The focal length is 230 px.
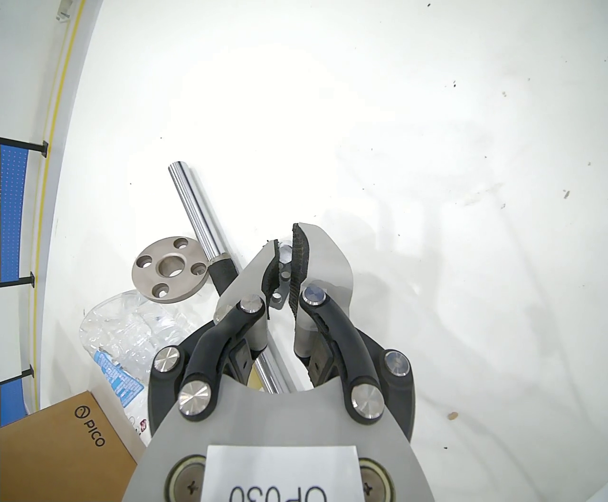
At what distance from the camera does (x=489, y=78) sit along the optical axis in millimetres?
94

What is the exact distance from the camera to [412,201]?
0.115 m

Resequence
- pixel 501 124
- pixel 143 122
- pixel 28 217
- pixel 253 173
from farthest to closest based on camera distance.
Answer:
pixel 28 217 → pixel 143 122 → pixel 253 173 → pixel 501 124

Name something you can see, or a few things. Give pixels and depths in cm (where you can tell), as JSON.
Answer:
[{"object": "round metal flange", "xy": [168, 275], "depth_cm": 17.6}, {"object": "black grip", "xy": [222, 274], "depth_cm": 16.3}, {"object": "small grey metal bracket", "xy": [283, 280]}, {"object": "crushed clear bottle", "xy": [118, 342]}]

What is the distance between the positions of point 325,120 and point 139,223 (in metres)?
0.204

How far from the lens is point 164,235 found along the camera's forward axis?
21.5 cm

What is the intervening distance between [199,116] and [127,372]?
0.205 meters

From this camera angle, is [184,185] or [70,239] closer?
[184,185]

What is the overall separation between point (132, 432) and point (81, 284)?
0.203m

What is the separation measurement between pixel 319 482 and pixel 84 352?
405 mm

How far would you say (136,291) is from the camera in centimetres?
19.4

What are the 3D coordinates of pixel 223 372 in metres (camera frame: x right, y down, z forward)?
(-0.018, 0.037, 0.066)

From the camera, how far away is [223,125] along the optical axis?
0.565 ft

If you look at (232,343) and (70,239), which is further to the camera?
(70,239)

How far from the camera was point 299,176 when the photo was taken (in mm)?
145

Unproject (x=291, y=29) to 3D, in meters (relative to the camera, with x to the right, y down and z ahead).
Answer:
(0.005, -0.141, 0.140)

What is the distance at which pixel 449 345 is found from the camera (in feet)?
0.364

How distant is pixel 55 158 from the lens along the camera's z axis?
1.809 meters
